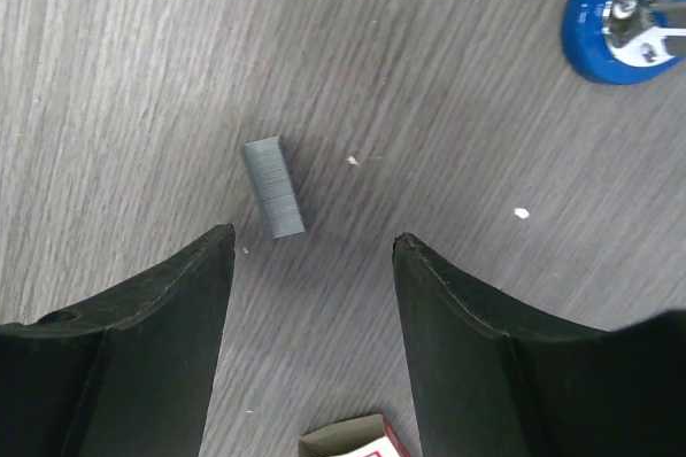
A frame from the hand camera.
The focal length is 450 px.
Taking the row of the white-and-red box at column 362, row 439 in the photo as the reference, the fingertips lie above it.
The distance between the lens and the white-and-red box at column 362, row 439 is 0.178 metres.
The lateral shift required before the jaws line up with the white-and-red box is 0.020 metres right.
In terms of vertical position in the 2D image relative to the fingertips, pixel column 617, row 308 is further down.
